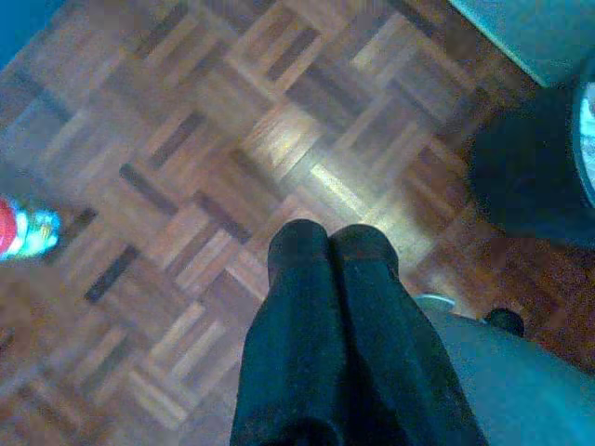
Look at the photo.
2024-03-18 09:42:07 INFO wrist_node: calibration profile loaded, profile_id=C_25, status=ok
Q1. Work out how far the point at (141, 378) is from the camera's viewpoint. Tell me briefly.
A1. Somewhere near 63.6 cm.

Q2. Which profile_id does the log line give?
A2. C_25

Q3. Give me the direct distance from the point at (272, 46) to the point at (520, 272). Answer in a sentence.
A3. They're about 58.1 cm apart.

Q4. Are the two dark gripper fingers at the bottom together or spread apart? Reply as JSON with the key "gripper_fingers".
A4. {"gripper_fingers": "together"}

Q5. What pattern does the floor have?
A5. A parquet basket-weave pattern

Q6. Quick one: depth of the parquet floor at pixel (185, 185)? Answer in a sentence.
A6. That's 64.5 cm.

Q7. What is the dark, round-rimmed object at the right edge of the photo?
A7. It looks like a dark bin or bucket.

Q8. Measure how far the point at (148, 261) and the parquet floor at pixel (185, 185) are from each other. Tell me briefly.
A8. About 14.5 cm apart.

